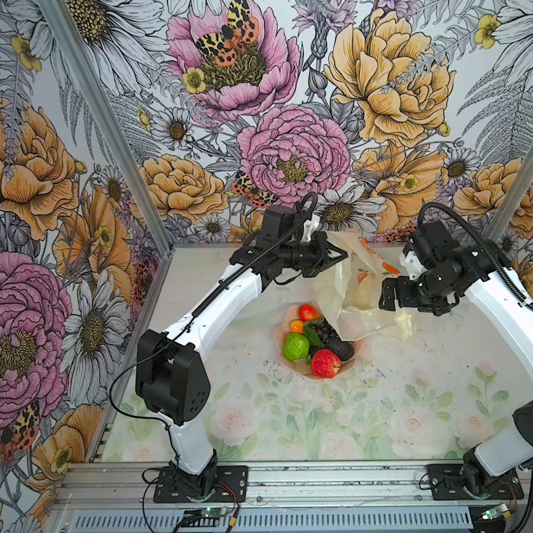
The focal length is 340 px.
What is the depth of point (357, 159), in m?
1.03
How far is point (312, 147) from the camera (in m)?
1.00
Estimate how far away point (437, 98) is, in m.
0.90
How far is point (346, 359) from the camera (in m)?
0.90
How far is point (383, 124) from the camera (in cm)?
95.2
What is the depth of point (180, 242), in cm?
128.3
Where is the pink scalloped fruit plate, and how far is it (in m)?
(283, 328), 0.967 m
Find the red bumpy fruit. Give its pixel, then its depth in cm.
(324, 363), 83.5 cm
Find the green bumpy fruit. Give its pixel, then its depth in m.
(296, 346), 0.879 m
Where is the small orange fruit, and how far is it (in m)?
(296, 327), 0.947 m
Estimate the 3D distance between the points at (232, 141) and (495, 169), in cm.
81.3
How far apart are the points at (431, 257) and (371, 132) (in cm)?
53.0
